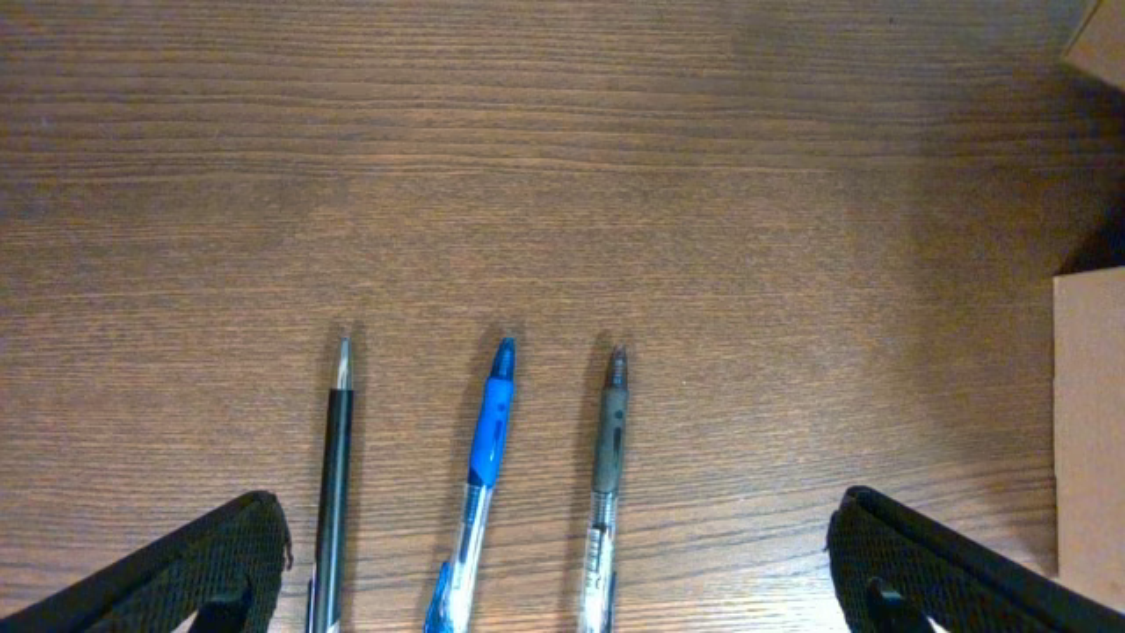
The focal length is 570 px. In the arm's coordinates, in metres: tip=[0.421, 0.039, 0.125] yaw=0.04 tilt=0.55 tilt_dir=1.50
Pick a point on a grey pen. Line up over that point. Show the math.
Grey pen: at (600, 579)
Going straight down, the gripper lands at: (538, 431)
Gap right in the image ~ 0.024 m
Gap up in the image ~ -0.056 m
Image right, in the arm's axes = (cos(yaw), sin(yaw)) = (cos(0.04), sin(0.04)) = (0.999, 0.040)
Image up, in the arm's axes = (-sin(yaw), cos(yaw)) = (-0.040, 0.999)
Move = gap right * image right + gap up * image up = 0.024 * (0.999, 0.040) + (-0.056) * (-0.040, 0.999) = (0.026, -0.055) m
Target = tip + move = (0.421, 0.039) + (0.026, -0.055) = (0.447, -0.016) m
Distance to move = sqrt(0.026**2 + (-0.055)**2) = 0.061 m
Lined up to begin with (within 0.02 m)? 0.061 >= 0.02, so no
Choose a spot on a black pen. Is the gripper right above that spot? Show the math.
Black pen: at (326, 586)
Going straight down, the gripper lands at: (538, 431)
Gap right in the image ~ -0.079 m
Gap up in the image ~ -0.057 m
Image right, in the arm's axes = (cos(yaw), sin(yaw)) = (cos(0.04), sin(0.04)) = (0.999, 0.040)
Image up, in the arm's axes = (-sin(yaw), cos(yaw)) = (-0.040, 0.999)
Move = gap right * image right + gap up * image up = -0.079 * (0.999, 0.040) + (-0.057) * (-0.040, 0.999) = (-0.077, -0.060) m
Target = tip + move = (0.421, 0.039) + (-0.077, -0.060) = (0.344, -0.021) m
Distance to move = sqrt((-0.077)**2 + (-0.060)**2) = 0.098 m
Lined up (within 0.02 m)? 0.098 >= 0.02, so no
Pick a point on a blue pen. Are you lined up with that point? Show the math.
Blue pen: at (450, 605)
Going straight down, the gripper lands at: (538, 431)
Gap right in the image ~ -0.034 m
Gap up in the image ~ -0.065 m
Image right, in the arm's axes = (cos(yaw), sin(yaw)) = (cos(0.04), sin(0.04)) = (0.999, 0.040)
Image up, in the arm's axes = (-sin(yaw), cos(yaw)) = (-0.040, 0.999)
Move = gap right * image right + gap up * image up = -0.034 * (0.999, 0.040) + (-0.065) * (-0.040, 0.999) = (-0.031, -0.066) m
Target = tip + move = (0.421, 0.039) + (-0.031, -0.066) = (0.390, -0.027) m
Distance to move = sqrt((-0.031)**2 + (-0.066)**2) = 0.073 m
Lined up (within 0.02 m)? 0.073 >= 0.02, so no
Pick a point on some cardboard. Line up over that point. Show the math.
Cardboard: at (1087, 291)
Going straight down, the gripper lands at: (538, 431)
Gap right in the image ~ 0.230 m
Gap up in the image ~ 0.060 m
Image right, in the arm's axes = (cos(yaw), sin(yaw)) = (cos(0.04), sin(0.04)) = (0.999, 0.040)
Image up, in the arm's axes = (-sin(yaw), cos(yaw)) = (-0.040, 0.999)
Move = gap right * image right + gap up * image up = 0.230 * (0.999, 0.040) + 0.060 * (-0.040, 0.999) = (0.227, 0.069) m
Target = tip + move = (0.421, 0.039) + (0.227, 0.069) = (0.648, 0.108) m
Distance to move = sqrt(0.227**2 + 0.069**2) = 0.237 m
Lined up to begin with (within 0.02 m)? 0.237 >= 0.02, so no
